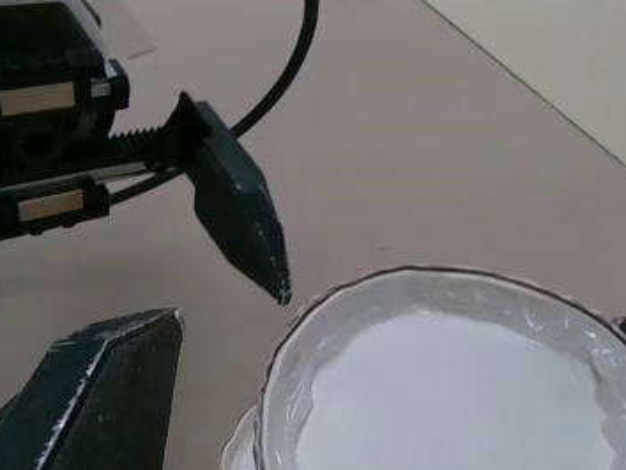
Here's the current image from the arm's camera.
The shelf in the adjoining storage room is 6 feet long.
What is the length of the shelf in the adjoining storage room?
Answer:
The shelf in the adjoining storage room is 6 feet long.
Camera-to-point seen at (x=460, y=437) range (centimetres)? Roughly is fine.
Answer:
9
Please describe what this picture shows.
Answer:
The picture shows the dark fingers of a gripper beside a white dish with a dark, wavy rim, which rests on a pale surface and partly covers another pale rimmed item.
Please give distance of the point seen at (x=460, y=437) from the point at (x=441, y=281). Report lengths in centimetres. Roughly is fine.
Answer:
3
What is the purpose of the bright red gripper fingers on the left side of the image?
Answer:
The gripper fingers are black, not red.
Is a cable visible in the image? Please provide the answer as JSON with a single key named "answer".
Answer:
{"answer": "yes"}
